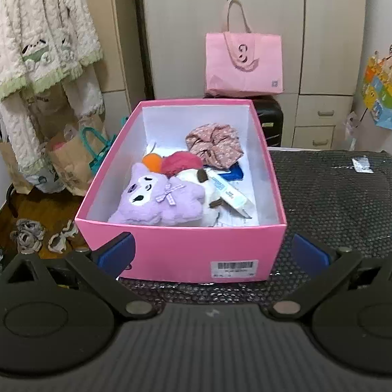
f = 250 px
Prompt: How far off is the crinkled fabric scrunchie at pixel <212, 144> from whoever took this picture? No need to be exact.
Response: I'd say 43 cm.

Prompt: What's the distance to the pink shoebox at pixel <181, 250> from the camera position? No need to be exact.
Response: Estimated at 24 cm.

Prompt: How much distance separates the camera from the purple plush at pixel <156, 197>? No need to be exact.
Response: Looks like 28 cm.

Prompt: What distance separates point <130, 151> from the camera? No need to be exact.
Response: 39 cm from the camera.

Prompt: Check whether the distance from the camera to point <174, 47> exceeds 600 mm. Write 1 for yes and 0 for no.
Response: 1

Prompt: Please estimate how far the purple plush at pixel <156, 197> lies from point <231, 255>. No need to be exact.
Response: It comes to 10 cm.

